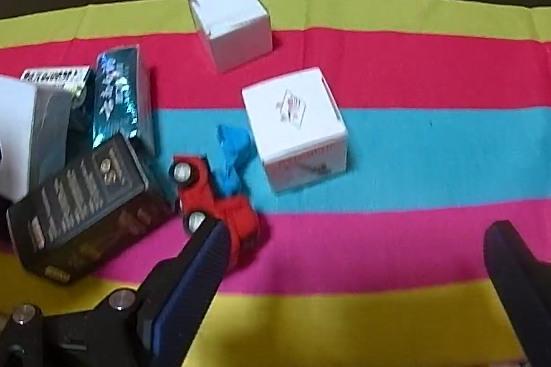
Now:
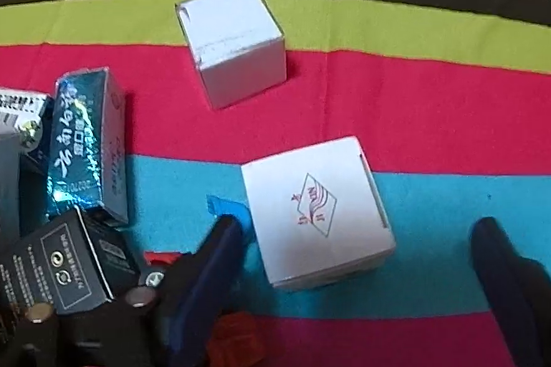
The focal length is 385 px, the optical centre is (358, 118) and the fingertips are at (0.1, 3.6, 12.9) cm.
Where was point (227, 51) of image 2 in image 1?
[229, 25]
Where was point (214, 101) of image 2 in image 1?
[218, 67]
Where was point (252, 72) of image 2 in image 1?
[247, 43]
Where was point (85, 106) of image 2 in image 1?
[122, 71]
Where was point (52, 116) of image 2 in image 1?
[94, 81]
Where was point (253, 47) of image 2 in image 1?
[248, 22]
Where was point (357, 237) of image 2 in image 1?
[321, 126]
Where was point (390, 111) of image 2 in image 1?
[352, 68]
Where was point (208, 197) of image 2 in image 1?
[218, 127]
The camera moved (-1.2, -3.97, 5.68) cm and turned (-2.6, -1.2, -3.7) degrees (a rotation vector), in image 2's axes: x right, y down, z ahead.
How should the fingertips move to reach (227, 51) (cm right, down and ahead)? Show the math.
Same point in image 1: (229, 25)
Lens distortion: too large to triangulate
Depth ≈ 15.1 cm
Right of the camera ≈ -5.4 cm
Down from the camera ≈ -2.8 cm
Offset = (right, down, depth) - fingertips = (-5.4, -2.8, 15.1) - (0.1, 3.6, 12.9) = (-5.5, -6.4, 2.2) cm
Between the fingers? no
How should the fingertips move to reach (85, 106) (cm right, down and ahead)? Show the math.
Same point in image 1: (122, 71)
Lens distortion: too large to triangulate
Depth ≈ 13.5 cm
Right of the camera ≈ -11.8 cm
Down from the camera ≈ -0.5 cm
Offset = (right, down, depth) - fingertips = (-11.8, -0.5, 13.5) - (0.1, 3.6, 12.9) = (-11.9, -4.1, 0.6) cm
Between the fingers? no
